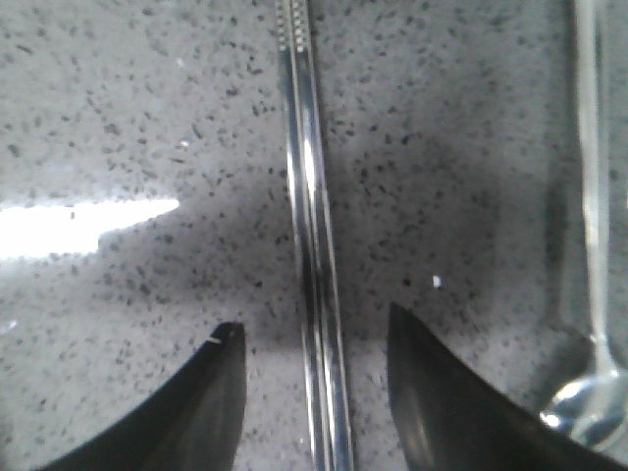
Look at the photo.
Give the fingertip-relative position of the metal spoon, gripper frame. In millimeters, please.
The metal spoon is 89 millimeters to the right, 43 millimeters down and 33 millimeters forward.

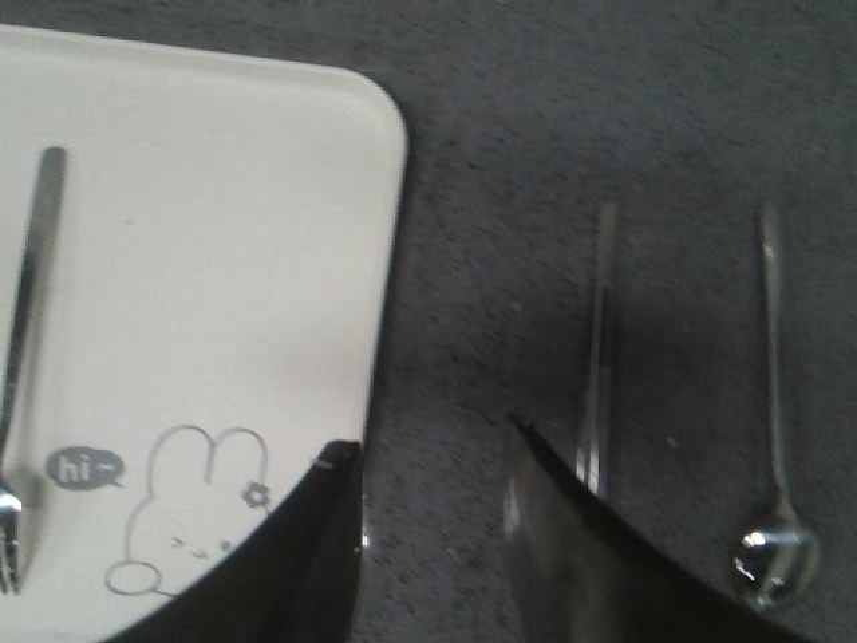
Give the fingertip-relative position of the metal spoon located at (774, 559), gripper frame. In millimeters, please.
The metal spoon located at (774, 559) is 148 millimeters to the right, 134 millimeters down and 136 millimeters forward.

